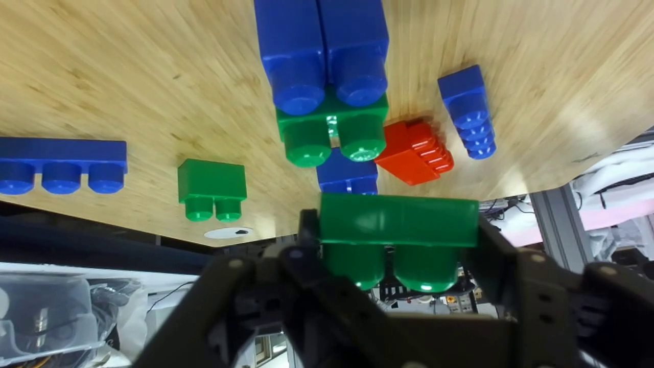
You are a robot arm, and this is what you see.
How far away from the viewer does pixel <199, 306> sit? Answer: Approximately 9.4 centimetres.
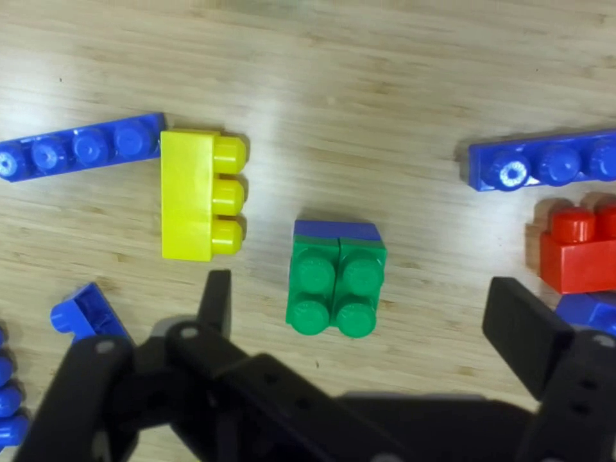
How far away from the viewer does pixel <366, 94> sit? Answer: Approximately 34.7 centimetres.
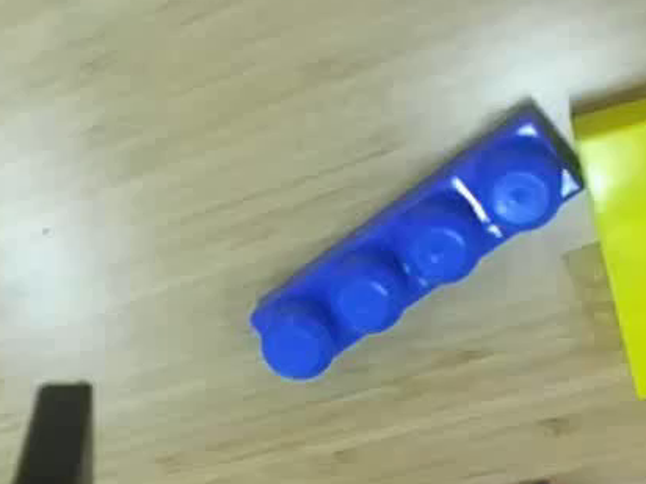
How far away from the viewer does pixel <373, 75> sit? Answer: Approximately 41.6 centimetres.
